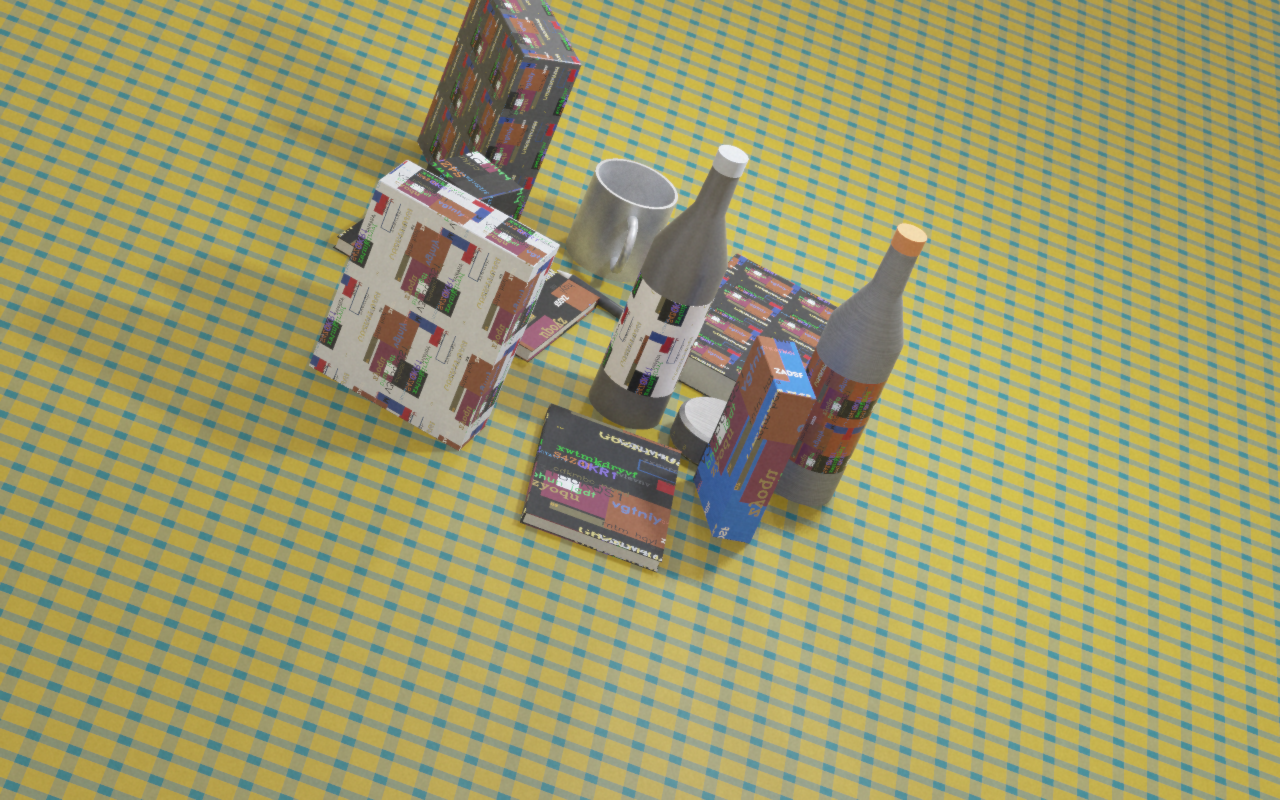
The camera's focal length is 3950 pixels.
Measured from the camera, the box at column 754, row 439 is 3.7 meters away.
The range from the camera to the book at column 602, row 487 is 3.7 meters.
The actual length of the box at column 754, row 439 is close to 0.2 meters.
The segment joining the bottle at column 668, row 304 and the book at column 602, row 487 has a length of 0.2 meters.
